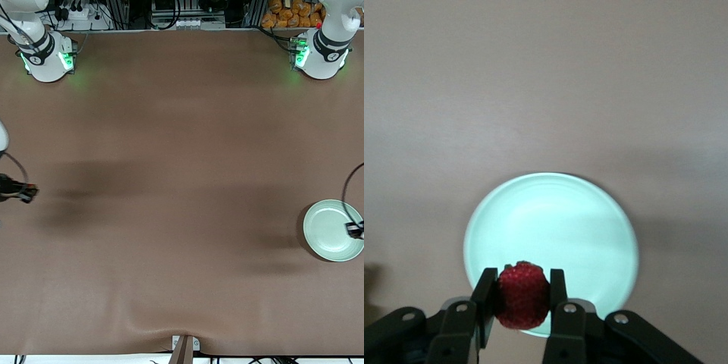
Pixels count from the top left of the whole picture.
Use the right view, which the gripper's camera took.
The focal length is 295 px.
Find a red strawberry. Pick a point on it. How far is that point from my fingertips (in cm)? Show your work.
Where the fingertips would meet: pixel (522, 296), depth ~ 16.4 cm
Red strawberry: pixel (522, 294), depth ~ 13.8 cm
Forward = object depth - fingertip depth = 13.8 - 16.4 = -2.6 cm
Right of the fingertips ~ 0.2 cm
Down from the fingertips ~ -1.1 cm
Total distance = sqrt(forward**2 + right**2 + down**2) = sqrt((-2.6)**2 + 0.2**2 + (-1.1)**2) = 2.8 cm
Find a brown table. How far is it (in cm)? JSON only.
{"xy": [539, 91], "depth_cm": 34.6}
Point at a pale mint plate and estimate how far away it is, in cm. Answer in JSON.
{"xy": [554, 228], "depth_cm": 35.7}
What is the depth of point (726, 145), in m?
0.328
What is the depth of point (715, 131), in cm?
32.8
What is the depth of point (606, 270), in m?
0.351
